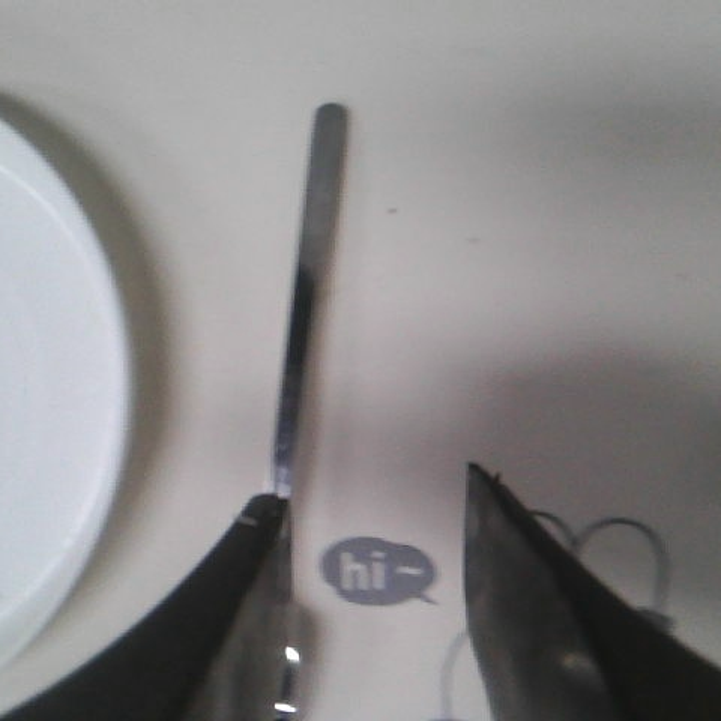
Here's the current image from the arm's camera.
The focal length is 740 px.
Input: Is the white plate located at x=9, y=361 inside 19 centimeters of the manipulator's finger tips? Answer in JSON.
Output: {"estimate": true}
